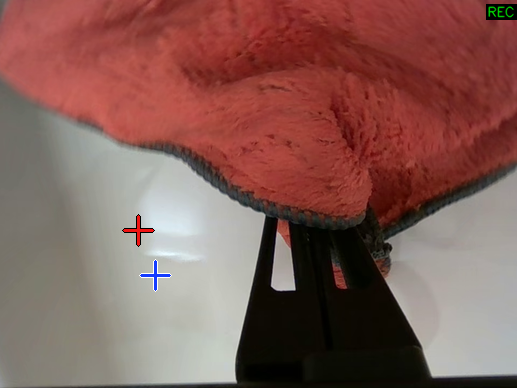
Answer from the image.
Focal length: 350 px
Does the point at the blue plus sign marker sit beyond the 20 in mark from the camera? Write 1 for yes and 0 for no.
0
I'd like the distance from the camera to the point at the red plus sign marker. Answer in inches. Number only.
7.4
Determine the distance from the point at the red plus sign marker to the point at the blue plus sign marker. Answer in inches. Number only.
1.1
